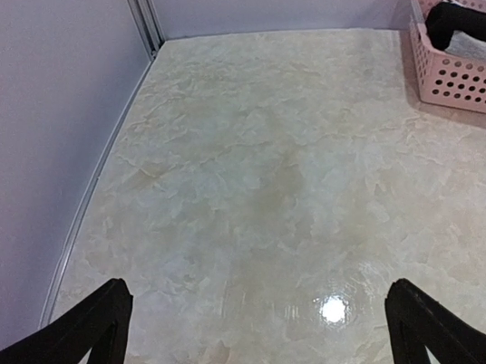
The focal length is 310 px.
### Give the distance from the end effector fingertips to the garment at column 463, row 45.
314 mm.

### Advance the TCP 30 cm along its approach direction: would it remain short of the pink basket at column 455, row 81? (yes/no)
No.

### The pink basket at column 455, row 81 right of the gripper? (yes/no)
Yes.

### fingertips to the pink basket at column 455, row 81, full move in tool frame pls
Right by 230 mm, up by 24 mm, forward by 246 mm.

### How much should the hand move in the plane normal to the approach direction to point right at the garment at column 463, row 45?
Right by 214 mm, up by 69 mm.

